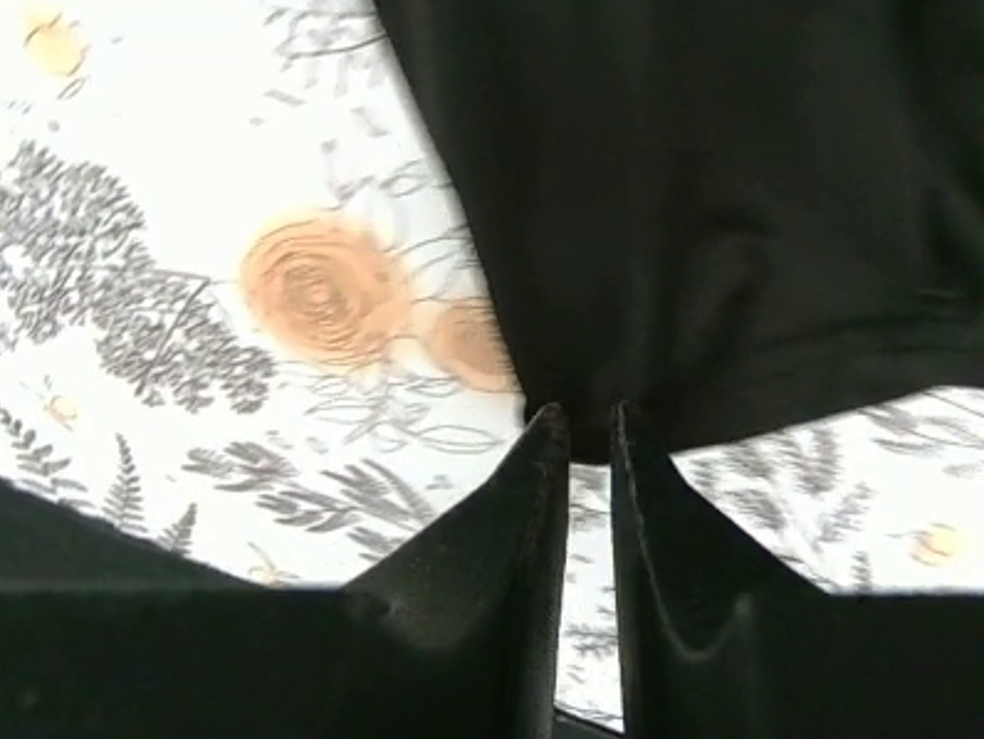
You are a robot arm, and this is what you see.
- end effector tip to the black cloth at (869,45) distance: 3.5 in
